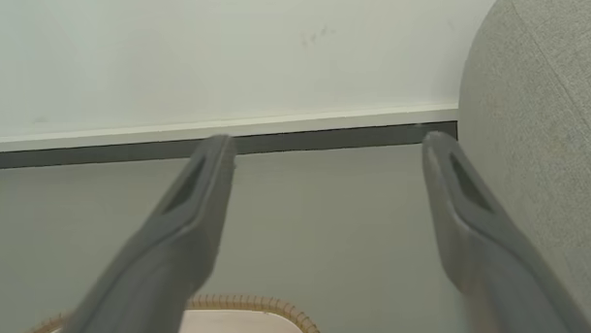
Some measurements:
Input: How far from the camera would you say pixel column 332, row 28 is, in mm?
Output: Approximately 635 millimeters
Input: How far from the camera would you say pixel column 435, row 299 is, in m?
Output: Approximately 0.557 meters
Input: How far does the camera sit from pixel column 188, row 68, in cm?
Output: Approximately 71.4 centimeters
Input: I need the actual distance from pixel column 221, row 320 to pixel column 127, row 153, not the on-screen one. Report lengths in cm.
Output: Approximately 47.5 centimeters
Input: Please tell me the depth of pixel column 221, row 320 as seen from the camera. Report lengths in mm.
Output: Approximately 461 millimeters
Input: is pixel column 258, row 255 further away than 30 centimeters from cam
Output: Yes
